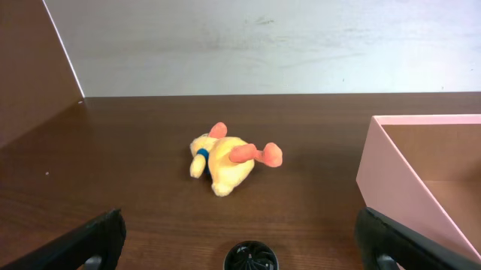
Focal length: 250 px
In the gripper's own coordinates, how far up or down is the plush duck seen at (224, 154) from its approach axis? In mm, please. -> down 91
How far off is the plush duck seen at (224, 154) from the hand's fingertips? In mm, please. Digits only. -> 225
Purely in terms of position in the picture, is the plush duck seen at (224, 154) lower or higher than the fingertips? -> higher
